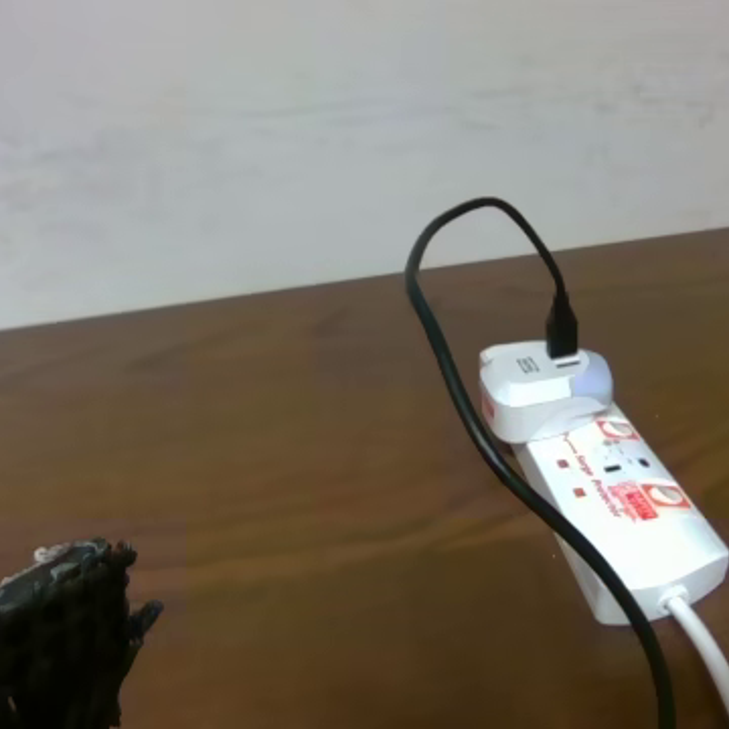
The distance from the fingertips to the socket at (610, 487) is 0.24 m.
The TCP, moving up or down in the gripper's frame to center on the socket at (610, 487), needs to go 0.12 m down.
